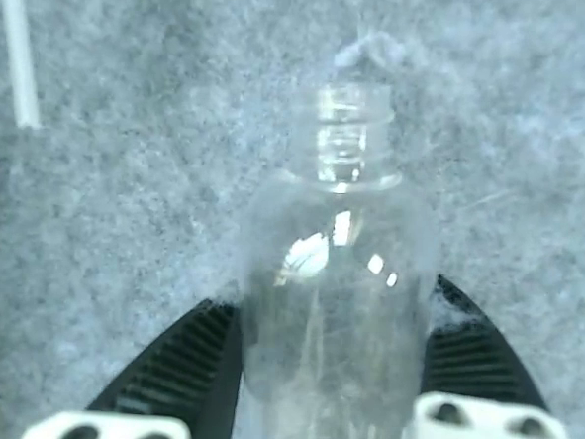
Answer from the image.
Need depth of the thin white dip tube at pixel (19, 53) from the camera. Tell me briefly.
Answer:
Close to 4.0 inches.
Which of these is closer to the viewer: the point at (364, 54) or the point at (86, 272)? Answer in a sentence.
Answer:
The nearer one is the point at (364, 54).
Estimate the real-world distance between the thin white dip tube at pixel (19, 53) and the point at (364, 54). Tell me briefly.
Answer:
Looks like 3.1 inches.
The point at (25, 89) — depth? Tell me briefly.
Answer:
4.2 inches, roughly.
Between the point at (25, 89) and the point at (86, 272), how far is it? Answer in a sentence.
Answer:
My estimate is 1.9 inches.
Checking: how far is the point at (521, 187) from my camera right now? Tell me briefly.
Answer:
4.0 inches.
